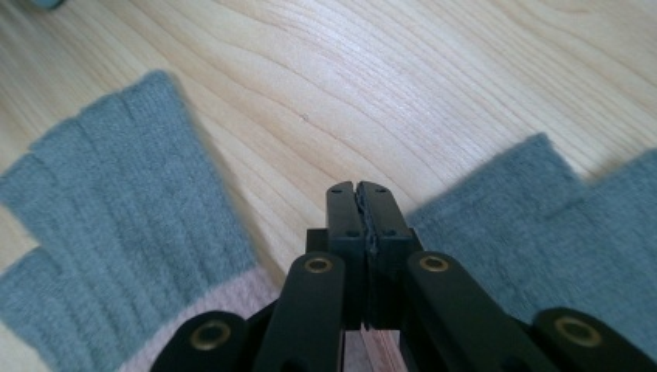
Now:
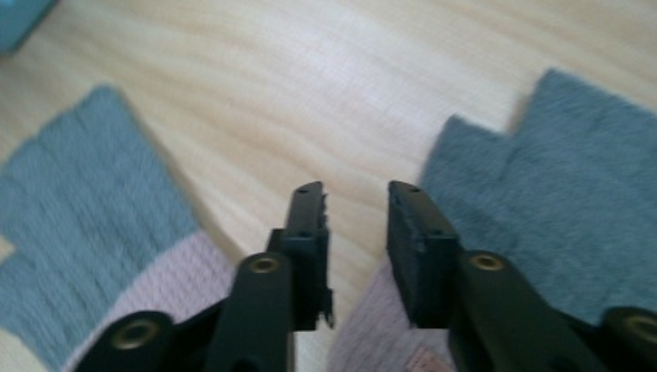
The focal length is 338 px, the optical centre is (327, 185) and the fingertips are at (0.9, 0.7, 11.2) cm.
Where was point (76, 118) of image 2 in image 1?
[124, 104]
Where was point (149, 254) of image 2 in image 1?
[199, 286]
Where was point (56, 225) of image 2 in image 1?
[91, 229]
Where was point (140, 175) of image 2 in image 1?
[194, 188]
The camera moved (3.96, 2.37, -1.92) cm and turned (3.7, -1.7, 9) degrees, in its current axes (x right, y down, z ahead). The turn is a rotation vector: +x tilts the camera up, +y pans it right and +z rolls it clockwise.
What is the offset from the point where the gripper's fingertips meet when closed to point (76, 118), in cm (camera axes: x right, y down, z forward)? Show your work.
Same point in image 1: (124, 104)
Lens distortion: small
Corrected for the turn = (124, 104) rotated by (-3.7, 1.7, -9) degrees = (131, 159)
Disparity in x = 131 - 76 = 55 px
Pixels from centre = 131 - 327 = -196 px
Depth = (focal length · move right - pixels from centre · move ahead) / disparity = (338 · 3.96 - (-196) · (-1.92)) / 55 = (1338.48 - 376.32) / 55 = 962.16 / 55 = 17.5 cm
Right of the camera ≈ -13.2 cm
Down from the camera ≈ -3.5 cm
Offset = (right, down, depth) - fingertips = (-13.2, -3.5, 17.5) - (0.9, 0.7, 11.2) = (-14.1, -4.2, 6.3) cm
Would the fingertips close on that exact spot? no
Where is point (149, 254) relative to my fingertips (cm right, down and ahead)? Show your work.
Same point in image 1: (199, 286)
Lens distortion: small
Corrected for the turn = (199, 286) rotated by (-3.7, 1.7, -9) degrees = (227, 327)
Disparity in x = 227 - 149 = 78 px
Pixels from centre = 227 - 327 = -100 px
Depth = (focal length · move right - pixels from centre · move ahead) / disparity = (338 · 3.96 - (-100) · (-1.92)) / 78 = (1338.48 - 192) / 78 = 1146.48 / 78 = 14.7 cm
Right of the camera = (x - centre x) · depth / focal length = (149 - 327) · 14.7 / 338 = -7.7 cm
Down from the camera = (y - centre y) · depth / focal length = (254 - 185) · 14.7 / 338 = 3.0 cm
Offset = (right, down, depth) - fingertips = (-7.7, 3.0, 14.7) - (0.9, 0.7, 11.2) = (-8.6, 2.3, 3.5) cm
Would the fingertips close on that exact spot? no
